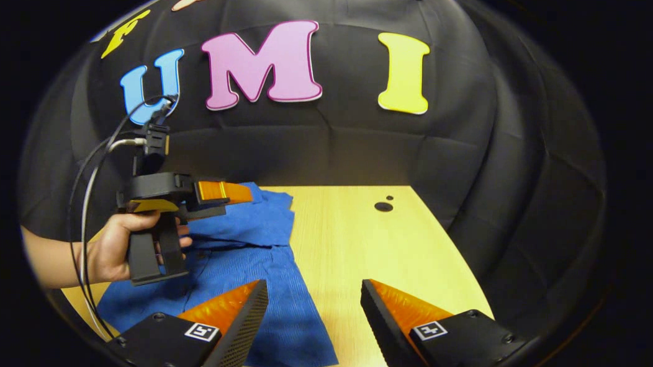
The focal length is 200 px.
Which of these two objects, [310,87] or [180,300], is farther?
[310,87]

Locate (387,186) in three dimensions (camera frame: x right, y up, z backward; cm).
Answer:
(21.2, -1.1, -67.0)

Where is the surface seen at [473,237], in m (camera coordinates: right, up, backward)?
(0.636, -0.238, -0.637)

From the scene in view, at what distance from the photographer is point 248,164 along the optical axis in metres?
0.614

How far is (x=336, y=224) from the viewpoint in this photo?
18.36 inches

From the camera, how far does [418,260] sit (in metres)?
0.341

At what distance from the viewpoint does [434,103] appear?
19.23 inches

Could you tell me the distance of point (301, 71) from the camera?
17.44 inches

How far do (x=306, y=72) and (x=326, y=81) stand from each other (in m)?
0.058

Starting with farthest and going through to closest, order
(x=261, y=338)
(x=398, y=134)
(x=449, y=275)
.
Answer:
1. (x=398, y=134)
2. (x=449, y=275)
3. (x=261, y=338)

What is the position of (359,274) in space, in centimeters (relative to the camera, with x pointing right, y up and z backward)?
(6.2, -18.2, -31.7)

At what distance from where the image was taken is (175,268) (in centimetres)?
15.3

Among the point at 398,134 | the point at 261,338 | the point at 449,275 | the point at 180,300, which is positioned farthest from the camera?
the point at 398,134

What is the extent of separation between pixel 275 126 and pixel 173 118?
371 mm

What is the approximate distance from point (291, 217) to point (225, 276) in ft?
0.756

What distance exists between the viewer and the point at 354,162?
2.038 ft

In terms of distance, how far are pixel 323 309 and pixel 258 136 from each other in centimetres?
53.1

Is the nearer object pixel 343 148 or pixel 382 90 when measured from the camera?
pixel 382 90

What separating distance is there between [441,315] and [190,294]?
0.352 meters

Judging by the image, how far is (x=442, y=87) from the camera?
1.501 feet

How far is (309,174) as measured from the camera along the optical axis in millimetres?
647

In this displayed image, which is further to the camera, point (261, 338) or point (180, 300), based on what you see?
point (180, 300)

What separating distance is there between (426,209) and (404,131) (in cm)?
27.1
